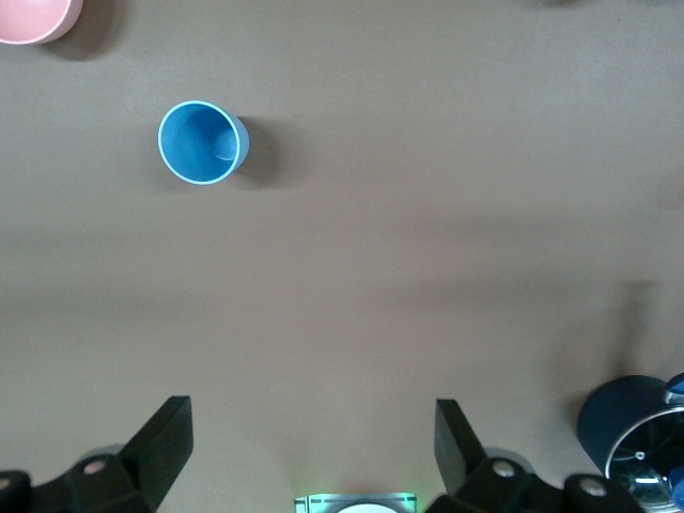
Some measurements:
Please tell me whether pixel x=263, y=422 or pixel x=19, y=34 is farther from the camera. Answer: pixel x=263, y=422
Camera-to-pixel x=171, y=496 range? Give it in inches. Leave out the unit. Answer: 26.0
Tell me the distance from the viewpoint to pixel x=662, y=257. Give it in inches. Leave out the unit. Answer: 21.6
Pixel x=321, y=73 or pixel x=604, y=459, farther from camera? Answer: pixel x=604, y=459
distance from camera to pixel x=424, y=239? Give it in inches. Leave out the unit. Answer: 21.2
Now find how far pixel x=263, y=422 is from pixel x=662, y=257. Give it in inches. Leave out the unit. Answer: 23.9
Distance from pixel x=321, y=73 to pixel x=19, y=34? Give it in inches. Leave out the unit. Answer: 12.7
